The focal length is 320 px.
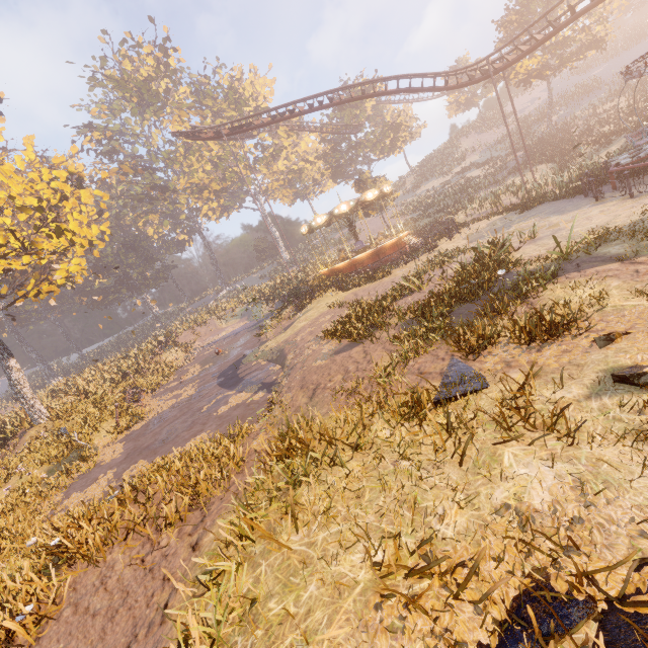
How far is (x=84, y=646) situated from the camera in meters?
3.72

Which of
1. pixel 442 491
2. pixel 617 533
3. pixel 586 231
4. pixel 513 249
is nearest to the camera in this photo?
pixel 617 533

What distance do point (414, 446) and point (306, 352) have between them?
687cm

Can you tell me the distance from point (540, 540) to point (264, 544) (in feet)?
8.33

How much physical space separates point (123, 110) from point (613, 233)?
63.5 meters

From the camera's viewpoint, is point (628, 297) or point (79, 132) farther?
point (79, 132)

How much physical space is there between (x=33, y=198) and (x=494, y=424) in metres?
18.6

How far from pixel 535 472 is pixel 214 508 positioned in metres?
4.48

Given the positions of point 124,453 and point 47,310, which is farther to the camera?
point 47,310

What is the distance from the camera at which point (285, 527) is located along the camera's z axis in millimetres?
3438

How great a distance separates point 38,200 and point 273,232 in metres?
49.0

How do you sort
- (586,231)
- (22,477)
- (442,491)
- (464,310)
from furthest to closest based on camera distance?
1. (22,477)
2. (586,231)
3. (464,310)
4. (442,491)

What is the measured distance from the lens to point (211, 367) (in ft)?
61.2

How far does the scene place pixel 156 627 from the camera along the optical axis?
11.5ft

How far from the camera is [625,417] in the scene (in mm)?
3432

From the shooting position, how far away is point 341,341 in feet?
33.1

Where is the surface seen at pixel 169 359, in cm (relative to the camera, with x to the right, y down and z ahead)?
(-1299, 302, 2727)

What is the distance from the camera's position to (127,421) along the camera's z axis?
1400cm

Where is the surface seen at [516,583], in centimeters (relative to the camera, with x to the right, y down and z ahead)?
(139, 187, 234)

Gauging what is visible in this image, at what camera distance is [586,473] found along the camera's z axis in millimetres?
2902

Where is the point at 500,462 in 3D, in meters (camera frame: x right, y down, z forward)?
(1.82, 1.42, 3.34)

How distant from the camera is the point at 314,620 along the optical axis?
7.63ft

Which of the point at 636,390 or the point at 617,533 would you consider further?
the point at 636,390
